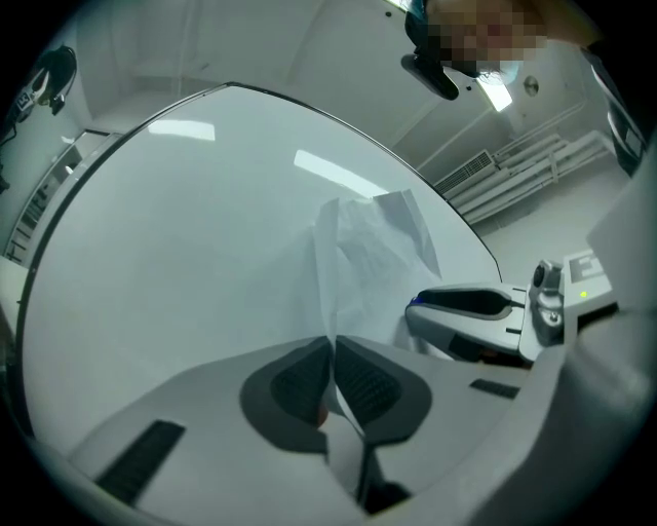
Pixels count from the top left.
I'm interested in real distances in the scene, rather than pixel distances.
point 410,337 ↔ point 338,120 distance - 41 cm
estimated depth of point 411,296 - 16 cm
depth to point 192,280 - 8 cm
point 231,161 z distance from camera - 13 cm
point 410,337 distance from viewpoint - 15 cm
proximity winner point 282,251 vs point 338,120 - point 282,251
